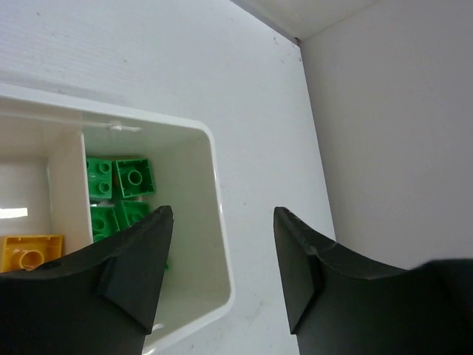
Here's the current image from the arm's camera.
If a horizontal line swept up the image from its bottom edge, which would it touch first, the yellow-orange lego at (24, 251) or the green brick at (99, 168)?

the yellow-orange lego

If you were moving the green brick at (99, 168) instead, would you move it left or right, as the camera sees it, to put it dead centre?

right

From the viewpoint of someone looking back toward the camera, is the yellow-orange lego at (24, 251) right of the green brick at (99, 168)?

yes

Where should a robot be, left or right of the yellow-orange lego at (24, 251), to push it away from the side edge of the picture it's nearest?

left

Reading the photo row by row from the bottom, which of the green brick at (99, 168) or the yellow-orange lego at (24, 251) would you reach first?

the yellow-orange lego

